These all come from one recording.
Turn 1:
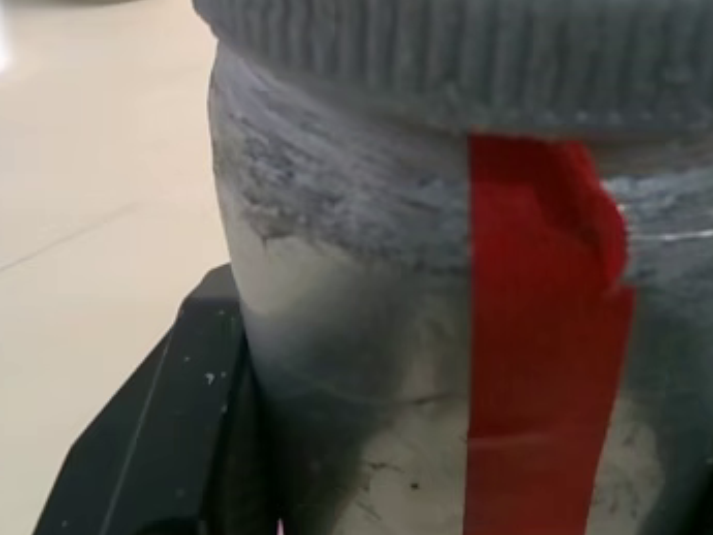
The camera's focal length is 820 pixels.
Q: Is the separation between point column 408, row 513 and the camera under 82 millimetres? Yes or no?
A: Yes.
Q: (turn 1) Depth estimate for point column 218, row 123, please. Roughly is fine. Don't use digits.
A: Sixty-one millimetres.
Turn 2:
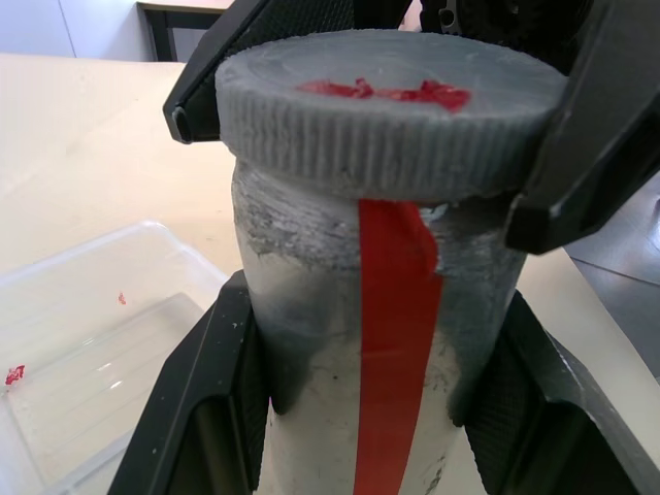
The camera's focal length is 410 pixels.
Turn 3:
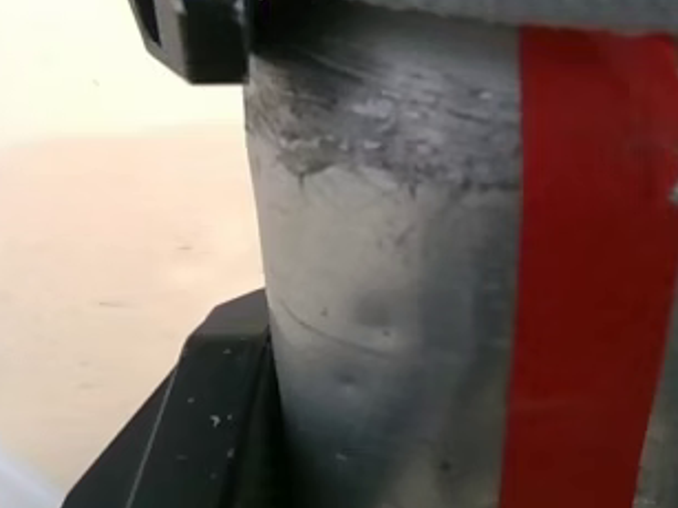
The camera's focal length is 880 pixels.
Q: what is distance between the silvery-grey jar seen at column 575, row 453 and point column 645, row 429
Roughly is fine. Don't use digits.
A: Five millimetres.
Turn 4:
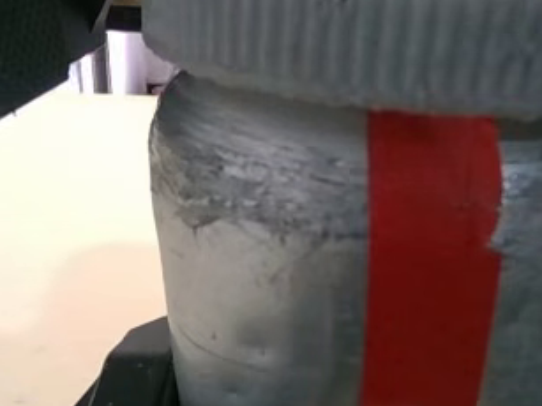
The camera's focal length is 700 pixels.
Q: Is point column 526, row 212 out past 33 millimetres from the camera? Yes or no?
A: Yes.
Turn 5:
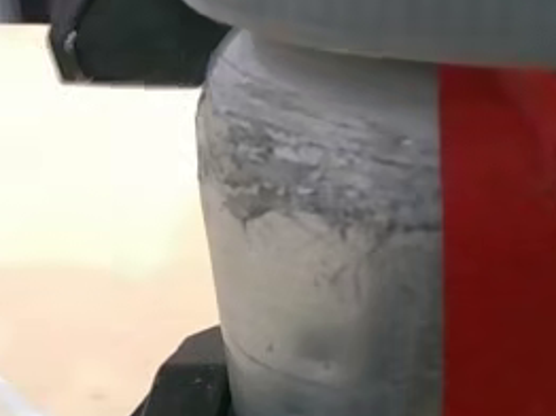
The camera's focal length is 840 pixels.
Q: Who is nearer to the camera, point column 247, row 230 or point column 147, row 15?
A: Point column 247, row 230.
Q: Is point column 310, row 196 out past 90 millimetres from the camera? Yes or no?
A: No.
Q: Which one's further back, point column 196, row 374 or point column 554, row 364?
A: Point column 196, row 374.
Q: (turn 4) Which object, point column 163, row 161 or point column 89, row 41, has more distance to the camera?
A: Point column 89, row 41.
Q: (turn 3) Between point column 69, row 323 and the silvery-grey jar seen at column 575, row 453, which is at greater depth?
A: Point column 69, row 323.
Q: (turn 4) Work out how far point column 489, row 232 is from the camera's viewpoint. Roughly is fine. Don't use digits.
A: Fifty-six millimetres.
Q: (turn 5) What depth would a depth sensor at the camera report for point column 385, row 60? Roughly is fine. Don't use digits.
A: Fifty-seven millimetres.
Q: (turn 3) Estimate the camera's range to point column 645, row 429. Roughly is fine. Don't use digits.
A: Fifty-eight millimetres.
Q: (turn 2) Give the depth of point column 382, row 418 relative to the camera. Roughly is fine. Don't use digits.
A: Sixty-five millimetres.
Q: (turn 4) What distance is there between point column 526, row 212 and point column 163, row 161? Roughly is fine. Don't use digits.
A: Thirty-two millimetres.
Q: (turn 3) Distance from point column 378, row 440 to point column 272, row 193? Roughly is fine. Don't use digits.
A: Nineteen millimetres.
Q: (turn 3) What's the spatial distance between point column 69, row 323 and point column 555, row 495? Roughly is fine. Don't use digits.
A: Two hundred six millimetres.
